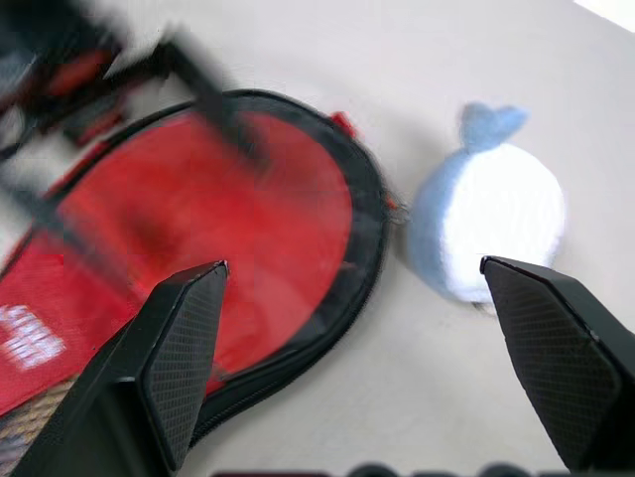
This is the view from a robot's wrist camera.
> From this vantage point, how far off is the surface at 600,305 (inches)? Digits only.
2.8
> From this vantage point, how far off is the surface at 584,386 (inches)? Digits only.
2.5
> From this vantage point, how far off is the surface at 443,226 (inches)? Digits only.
7.7
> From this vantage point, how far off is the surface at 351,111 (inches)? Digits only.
10.8
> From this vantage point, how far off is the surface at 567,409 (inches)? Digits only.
2.7
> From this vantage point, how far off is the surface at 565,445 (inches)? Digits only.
2.7
